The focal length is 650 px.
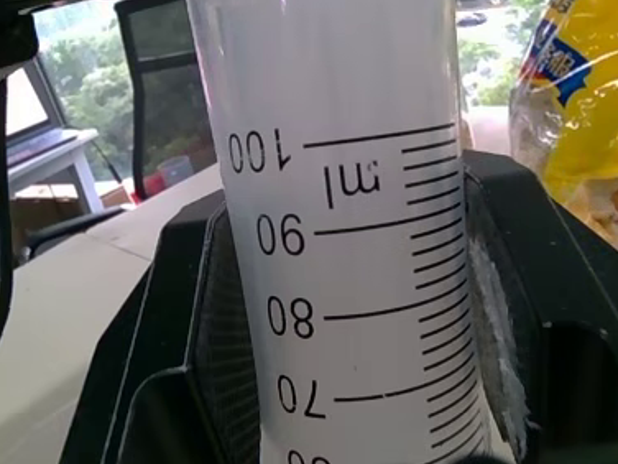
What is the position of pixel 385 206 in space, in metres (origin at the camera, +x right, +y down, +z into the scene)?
(0.009, -0.003, 0.076)

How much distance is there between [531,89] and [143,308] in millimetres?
365

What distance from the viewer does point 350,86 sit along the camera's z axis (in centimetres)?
7.3

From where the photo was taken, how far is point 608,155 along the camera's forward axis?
0.379 m

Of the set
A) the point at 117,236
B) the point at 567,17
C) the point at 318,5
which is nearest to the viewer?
the point at 318,5

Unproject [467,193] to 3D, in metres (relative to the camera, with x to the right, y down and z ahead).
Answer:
(0.020, -0.005, 0.084)

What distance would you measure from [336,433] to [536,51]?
366 millimetres

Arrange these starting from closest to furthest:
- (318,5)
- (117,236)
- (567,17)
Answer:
(318,5), (567,17), (117,236)

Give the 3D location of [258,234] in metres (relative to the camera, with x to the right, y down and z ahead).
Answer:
(-0.006, 0.000, 0.079)

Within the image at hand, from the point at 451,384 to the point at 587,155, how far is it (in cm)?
32.8

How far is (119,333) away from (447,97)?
0.152 feet

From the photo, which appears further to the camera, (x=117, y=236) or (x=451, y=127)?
(x=117, y=236)

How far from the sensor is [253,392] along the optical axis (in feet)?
0.276

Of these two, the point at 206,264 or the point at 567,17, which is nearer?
the point at 206,264

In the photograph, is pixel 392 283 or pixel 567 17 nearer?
pixel 392 283

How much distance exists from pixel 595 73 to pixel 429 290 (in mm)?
330

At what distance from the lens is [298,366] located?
0.082 meters

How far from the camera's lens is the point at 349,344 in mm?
80

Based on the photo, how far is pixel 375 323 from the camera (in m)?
0.079

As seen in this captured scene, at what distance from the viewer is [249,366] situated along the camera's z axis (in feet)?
0.275

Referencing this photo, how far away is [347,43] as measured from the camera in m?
0.072

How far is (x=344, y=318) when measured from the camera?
0.258ft
